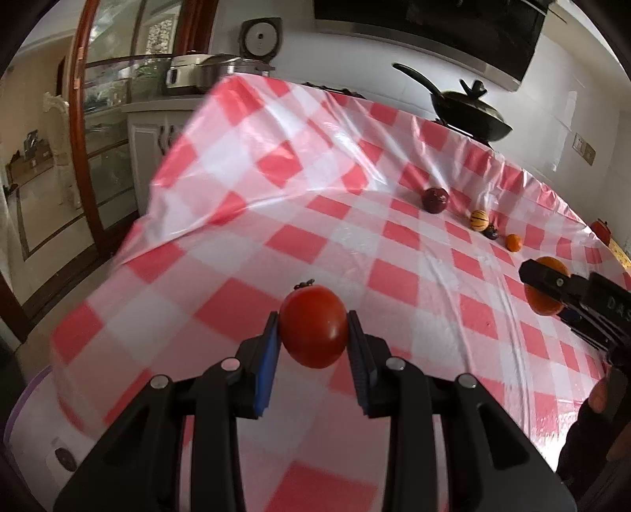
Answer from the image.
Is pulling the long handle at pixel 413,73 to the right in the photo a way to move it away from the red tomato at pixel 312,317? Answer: yes
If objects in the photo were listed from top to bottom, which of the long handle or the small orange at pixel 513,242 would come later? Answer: the small orange
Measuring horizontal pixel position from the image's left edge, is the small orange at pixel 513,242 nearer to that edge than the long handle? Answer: no
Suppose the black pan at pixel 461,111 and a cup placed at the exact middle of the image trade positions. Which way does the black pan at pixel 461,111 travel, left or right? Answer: left
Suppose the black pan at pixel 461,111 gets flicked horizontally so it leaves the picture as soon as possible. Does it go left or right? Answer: right
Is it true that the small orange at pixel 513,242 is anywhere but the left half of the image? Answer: yes
